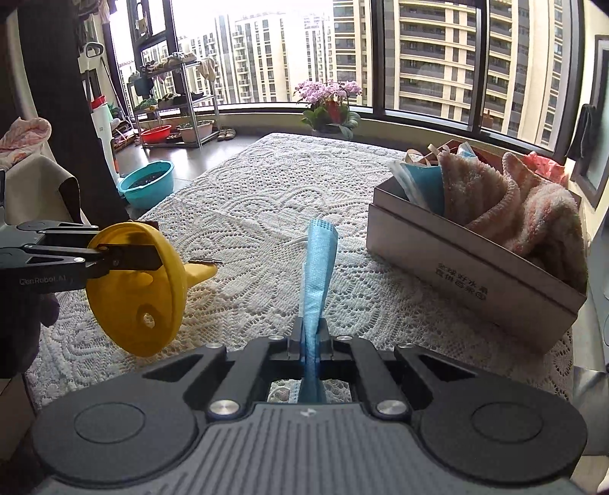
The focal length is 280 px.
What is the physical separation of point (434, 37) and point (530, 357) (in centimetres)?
189.5

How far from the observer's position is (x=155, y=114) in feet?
8.220

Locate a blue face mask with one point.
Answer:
(318, 267)

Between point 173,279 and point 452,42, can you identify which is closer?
point 173,279

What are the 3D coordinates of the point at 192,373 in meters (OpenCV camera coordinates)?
(-0.031, 0.031, 0.067)

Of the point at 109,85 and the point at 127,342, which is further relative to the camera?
the point at 109,85

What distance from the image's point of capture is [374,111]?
175.9cm

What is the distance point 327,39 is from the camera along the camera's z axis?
1.557 meters

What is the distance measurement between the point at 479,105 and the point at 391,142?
26.71 inches

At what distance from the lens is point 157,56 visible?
7.078 feet

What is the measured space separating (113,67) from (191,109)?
2.115 m

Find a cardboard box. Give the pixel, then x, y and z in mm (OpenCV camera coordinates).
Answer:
[468, 267], at (120, 6, 189)

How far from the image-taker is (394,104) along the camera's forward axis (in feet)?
5.558

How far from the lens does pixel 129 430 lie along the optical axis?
0.041 meters

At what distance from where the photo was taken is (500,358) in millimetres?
177

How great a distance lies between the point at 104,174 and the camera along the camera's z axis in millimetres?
1103

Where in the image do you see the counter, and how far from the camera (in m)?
[266,198], 0.364 m

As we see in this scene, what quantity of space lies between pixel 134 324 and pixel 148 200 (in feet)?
4.932

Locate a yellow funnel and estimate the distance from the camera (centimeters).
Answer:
(136,289), 18.3 centimeters

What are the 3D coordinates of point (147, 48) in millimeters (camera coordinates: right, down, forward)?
(-1747, -2289, 2078)
